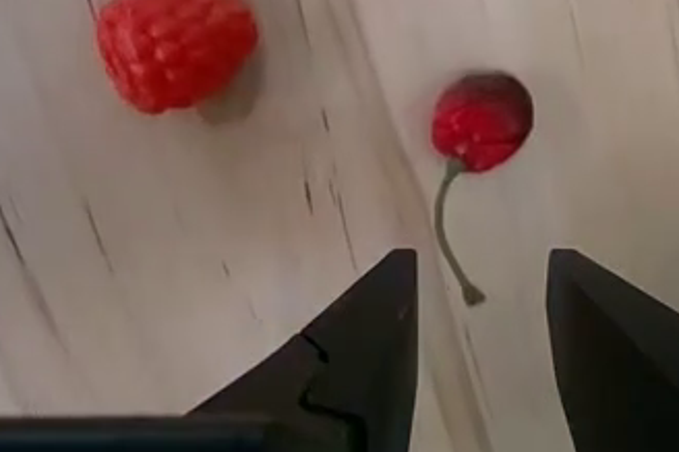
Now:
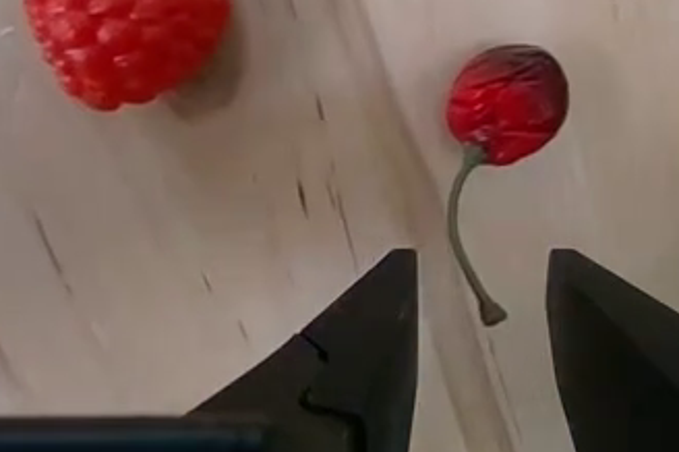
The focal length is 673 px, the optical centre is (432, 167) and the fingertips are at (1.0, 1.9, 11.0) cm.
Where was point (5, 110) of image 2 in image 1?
[70, 113]
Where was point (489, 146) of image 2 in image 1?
[467, 157]
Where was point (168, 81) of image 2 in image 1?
[205, 92]
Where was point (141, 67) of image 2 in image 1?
[185, 80]
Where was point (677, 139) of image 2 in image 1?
[631, 156]
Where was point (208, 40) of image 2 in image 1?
[238, 60]
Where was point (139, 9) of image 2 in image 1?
[188, 34]
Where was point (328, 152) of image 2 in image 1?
[331, 157]
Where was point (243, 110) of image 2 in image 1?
[261, 119]
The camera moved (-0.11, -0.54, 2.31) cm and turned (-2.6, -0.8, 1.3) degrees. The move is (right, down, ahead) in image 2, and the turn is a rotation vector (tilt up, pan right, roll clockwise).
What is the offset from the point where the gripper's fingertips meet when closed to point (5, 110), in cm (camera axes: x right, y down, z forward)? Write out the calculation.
In image 1: (70, 113)
Lens distortion: small
With the camera's turn undone = (70, 113) rotated by (2.6, 0.8, -1.3) degrees = (79, 91)
Parallax in x = 79 - 5 = 74 px
Pixels from centre = 79 - 432 = -353 px
Depth = (focal length * move right - pixels from centre * move ahead) / parallax = (673 * (-0.11) - (-353) * 2.31) / 74 = (-74.03 - (-815.43)) / 74 = 741.4 / 74 = 10.0 cm
Right of the camera = (x - centre x) * depth / focal length = (5 - 432) * 10.0 / 673 = -6.3 cm
Down from the camera = (y - centre y) * depth / focal length = (110 - 167) * 10.0 / 673 = -0.8 cm
Offset = (right, down, depth) - fingertips = (-6.3, -0.8, 10.0) - (1.0, 1.9, 11.0) = (-7.3, -2.7, -1.0) cm
Between the fingers? no
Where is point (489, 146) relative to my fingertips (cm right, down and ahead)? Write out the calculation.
In image 1: (467, 157)
Lens distortion: small, but the shift is too small to rely on once the turn is undone
Depth ~ 12.3 cm
Right of the camera = (x - centre x) * depth / focal length = (489 - 432) * 12.3 / 673 = 1.0 cm
Down from the camera = (y - centre y) * depth / focal length = (146 - 167) * 12.3 / 673 = -0.4 cm
Offset = (right, down, depth) - fingertips = (1.0, -0.4, 12.3) - (1.0, 1.9, 11.0) = (0.0, -2.3, 1.3) cm
Between the fingers? no
